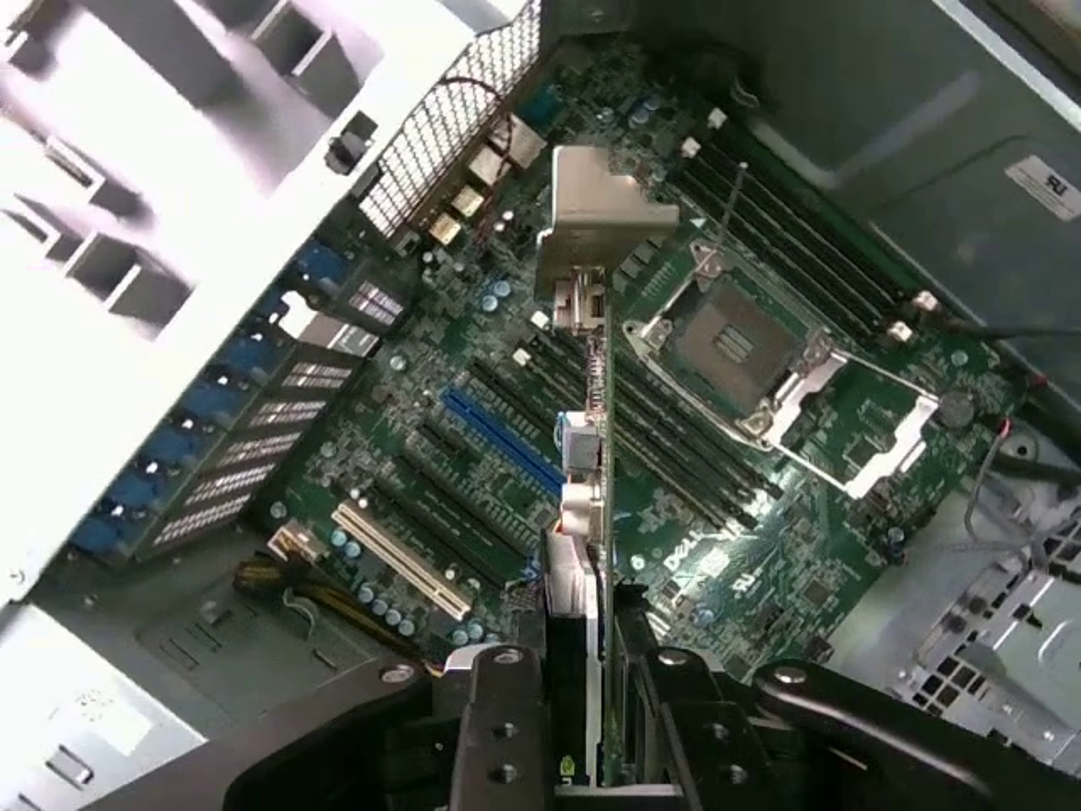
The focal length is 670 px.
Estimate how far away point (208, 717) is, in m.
0.218
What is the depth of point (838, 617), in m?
0.357
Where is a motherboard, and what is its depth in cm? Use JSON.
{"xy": [760, 516], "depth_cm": 35.3}
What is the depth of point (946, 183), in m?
0.281
